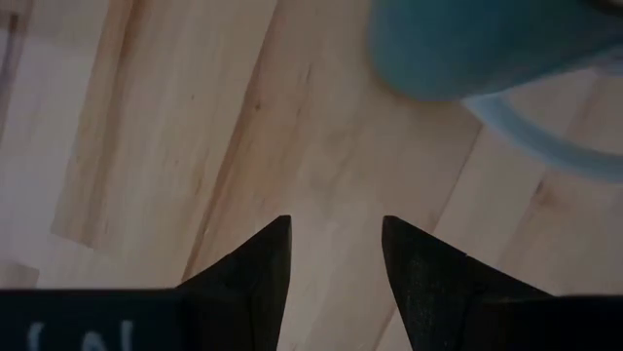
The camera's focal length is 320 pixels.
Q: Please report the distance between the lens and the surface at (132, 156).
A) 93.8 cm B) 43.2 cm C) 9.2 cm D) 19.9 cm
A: D)
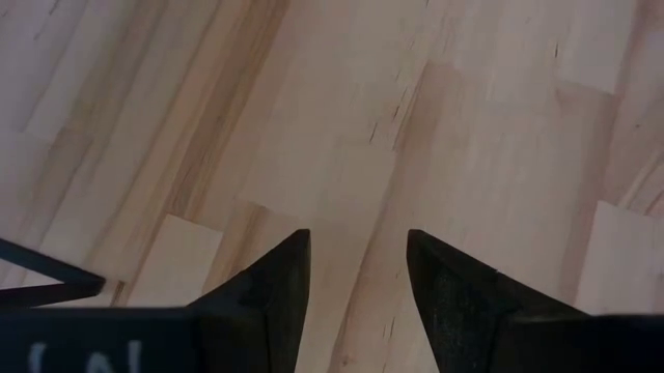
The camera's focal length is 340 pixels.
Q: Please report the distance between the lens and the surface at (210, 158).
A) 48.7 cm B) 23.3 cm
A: B)
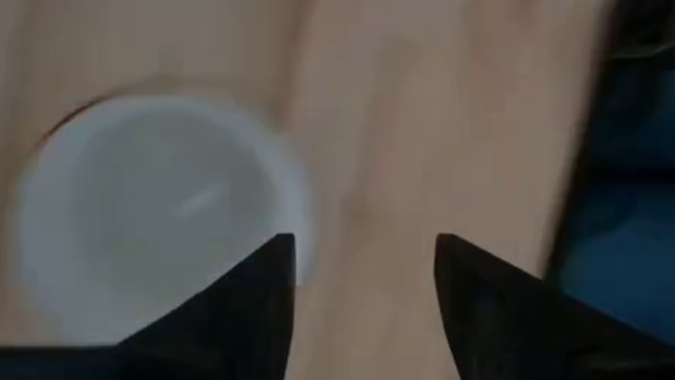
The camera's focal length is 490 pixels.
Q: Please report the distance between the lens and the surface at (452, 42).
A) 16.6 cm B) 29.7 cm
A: B)
